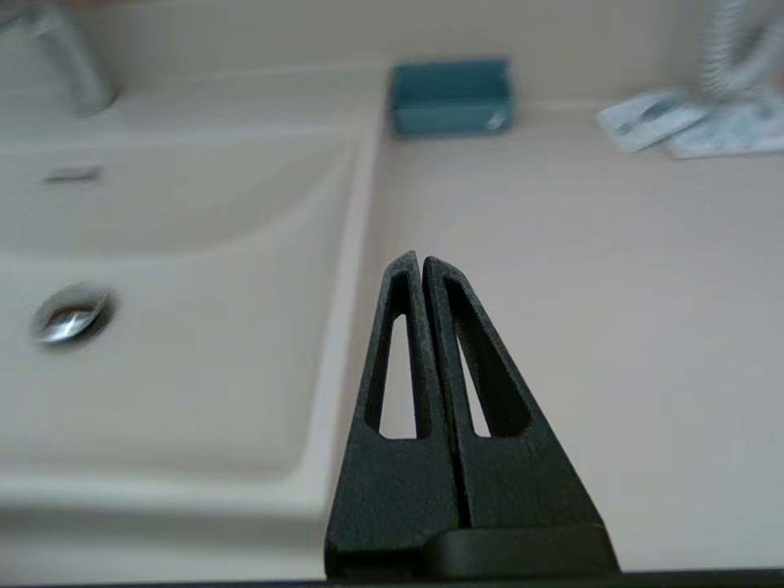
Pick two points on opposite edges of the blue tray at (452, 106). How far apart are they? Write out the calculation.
Physical size ≈ 7.1 cm
Edges: (450, 62), (454, 134)
Size in pixels = sqrt((454 - 450)^2 + (134 - 62)^2) = 72 px
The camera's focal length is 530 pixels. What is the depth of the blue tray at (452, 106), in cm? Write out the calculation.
Distance = focal length * physical size / size in pixels = 530 * 7.1 / 72 = 52.3 cm
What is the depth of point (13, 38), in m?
0.537
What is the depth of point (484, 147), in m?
0.536
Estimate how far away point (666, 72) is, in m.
0.513
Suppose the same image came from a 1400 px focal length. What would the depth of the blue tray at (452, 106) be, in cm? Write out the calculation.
Distance = focal length * physical size / size in pixels = 1400 * 7.1 / 72 = 138.1 cm
